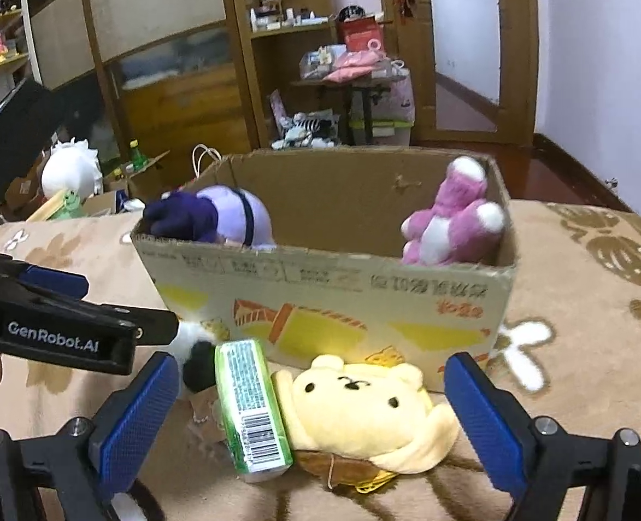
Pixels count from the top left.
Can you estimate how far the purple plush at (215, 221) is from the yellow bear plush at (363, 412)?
15.8 cm
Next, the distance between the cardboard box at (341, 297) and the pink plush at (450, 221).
9.2 cm
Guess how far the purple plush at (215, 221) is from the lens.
22.8 cm
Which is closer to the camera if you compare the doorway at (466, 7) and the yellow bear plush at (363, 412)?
the yellow bear plush
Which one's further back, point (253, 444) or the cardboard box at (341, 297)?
the cardboard box at (341, 297)
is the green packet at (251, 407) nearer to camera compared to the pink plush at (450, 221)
yes
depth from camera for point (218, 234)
22.9 cm
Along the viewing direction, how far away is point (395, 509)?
14.7 cm
